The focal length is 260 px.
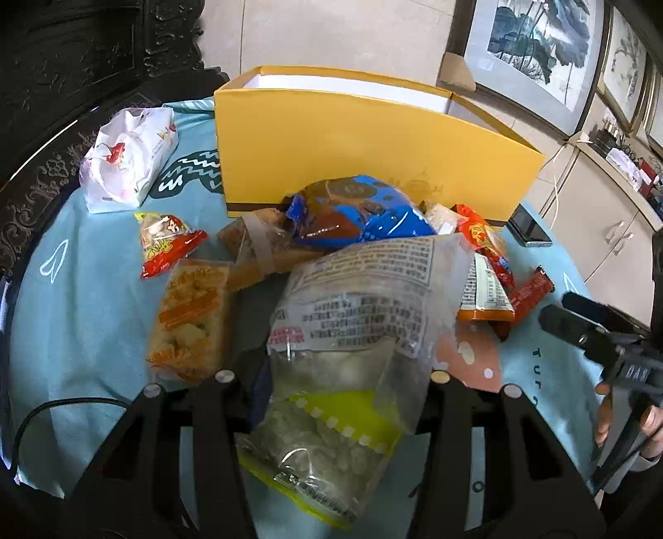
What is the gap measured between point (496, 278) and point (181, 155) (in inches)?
16.57

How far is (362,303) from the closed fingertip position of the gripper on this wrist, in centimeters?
4.9

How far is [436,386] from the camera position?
7.0 cm

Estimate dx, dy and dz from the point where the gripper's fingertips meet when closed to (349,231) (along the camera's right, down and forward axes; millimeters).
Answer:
(11, -53, 12)

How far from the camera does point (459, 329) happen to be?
0.18 m

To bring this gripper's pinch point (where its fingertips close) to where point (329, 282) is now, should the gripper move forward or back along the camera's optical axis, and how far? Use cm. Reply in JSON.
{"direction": "back", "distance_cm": 3.2}

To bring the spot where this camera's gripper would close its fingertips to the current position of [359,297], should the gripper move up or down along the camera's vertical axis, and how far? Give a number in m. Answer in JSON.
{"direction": "up", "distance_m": 0.023}

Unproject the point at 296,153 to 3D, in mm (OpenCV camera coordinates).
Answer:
(-27, -87, 185)

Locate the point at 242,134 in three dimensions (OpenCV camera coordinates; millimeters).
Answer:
(-67, -99, 167)

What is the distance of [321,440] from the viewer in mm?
107

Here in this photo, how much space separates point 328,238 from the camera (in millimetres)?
144

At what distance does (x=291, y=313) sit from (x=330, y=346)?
0.066ft

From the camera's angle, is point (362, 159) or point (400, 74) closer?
point (362, 159)

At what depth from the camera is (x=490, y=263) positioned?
0.660 feet

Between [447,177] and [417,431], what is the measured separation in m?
0.21

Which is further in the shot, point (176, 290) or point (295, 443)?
point (176, 290)

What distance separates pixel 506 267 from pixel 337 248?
17.6cm

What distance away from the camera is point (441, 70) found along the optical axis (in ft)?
1.49

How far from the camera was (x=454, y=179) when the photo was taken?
213 millimetres

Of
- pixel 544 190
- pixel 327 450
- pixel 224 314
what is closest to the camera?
pixel 327 450

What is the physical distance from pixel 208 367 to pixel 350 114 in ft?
0.61

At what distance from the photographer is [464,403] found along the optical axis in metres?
0.06

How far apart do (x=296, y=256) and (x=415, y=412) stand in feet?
0.38

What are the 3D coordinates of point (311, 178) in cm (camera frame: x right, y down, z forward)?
(-1.6, -7.2, 20.5)

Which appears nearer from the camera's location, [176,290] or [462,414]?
[462,414]

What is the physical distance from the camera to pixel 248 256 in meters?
0.15

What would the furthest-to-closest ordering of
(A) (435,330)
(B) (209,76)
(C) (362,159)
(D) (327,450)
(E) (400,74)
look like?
1. (E) (400,74)
2. (B) (209,76)
3. (C) (362,159)
4. (D) (327,450)
5. (A) (435,330)
